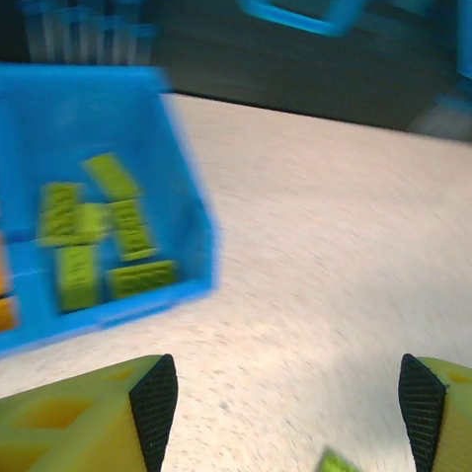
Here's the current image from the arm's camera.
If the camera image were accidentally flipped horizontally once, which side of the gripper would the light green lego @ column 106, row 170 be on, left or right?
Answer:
right
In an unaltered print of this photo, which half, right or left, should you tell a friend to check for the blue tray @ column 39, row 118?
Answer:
left
